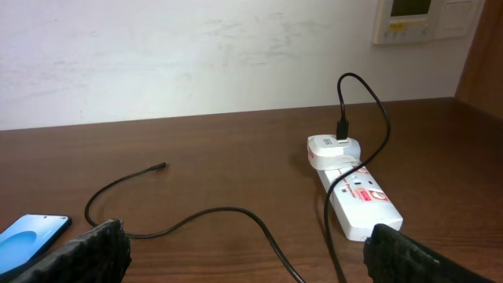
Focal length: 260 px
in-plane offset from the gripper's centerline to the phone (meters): left by 0.27, down by 0.16
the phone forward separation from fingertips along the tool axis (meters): 0.15
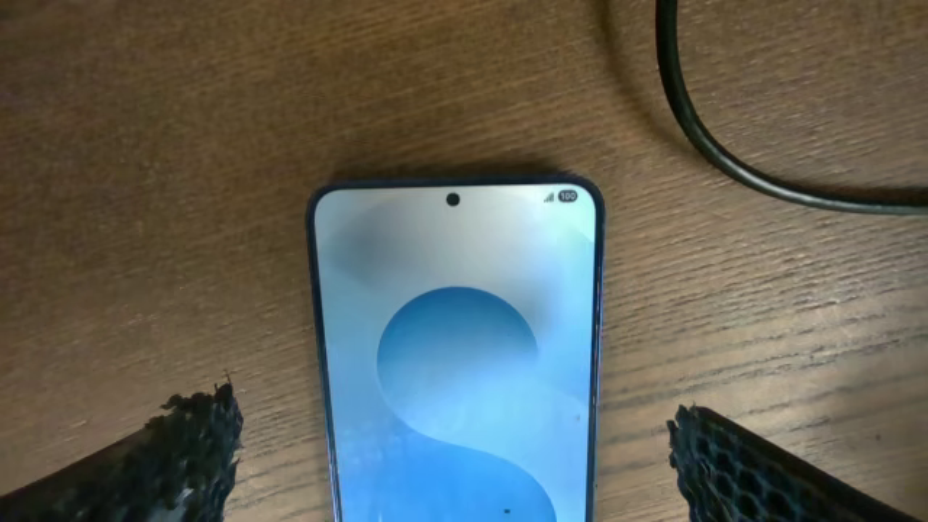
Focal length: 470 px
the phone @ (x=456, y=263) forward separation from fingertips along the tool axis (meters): 0.04
